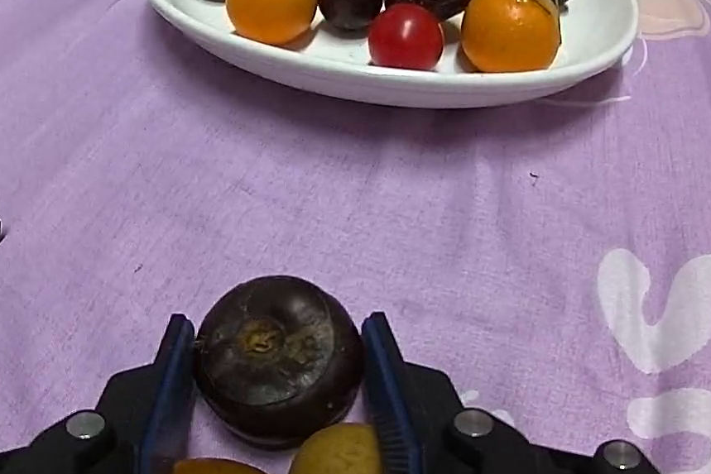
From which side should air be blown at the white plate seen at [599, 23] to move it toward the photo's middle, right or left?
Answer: right
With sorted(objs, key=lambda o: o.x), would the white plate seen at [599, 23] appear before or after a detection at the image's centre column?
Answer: after
